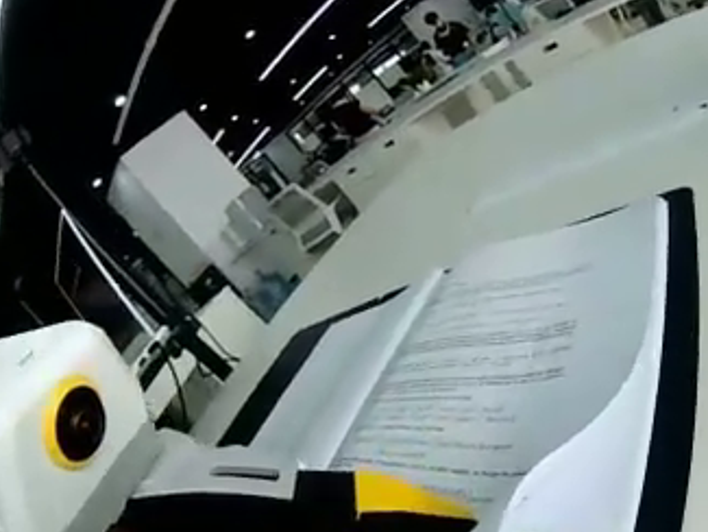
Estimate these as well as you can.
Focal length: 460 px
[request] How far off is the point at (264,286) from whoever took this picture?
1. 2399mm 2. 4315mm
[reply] 2.
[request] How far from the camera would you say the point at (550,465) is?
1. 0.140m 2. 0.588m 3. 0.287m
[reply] 1.
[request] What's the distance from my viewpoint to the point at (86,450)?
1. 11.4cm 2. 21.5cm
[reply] 1.
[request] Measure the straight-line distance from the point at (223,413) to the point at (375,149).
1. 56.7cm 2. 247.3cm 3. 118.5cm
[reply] 2.
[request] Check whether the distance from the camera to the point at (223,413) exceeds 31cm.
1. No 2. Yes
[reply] 2.
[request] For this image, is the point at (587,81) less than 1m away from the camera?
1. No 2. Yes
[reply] 2.
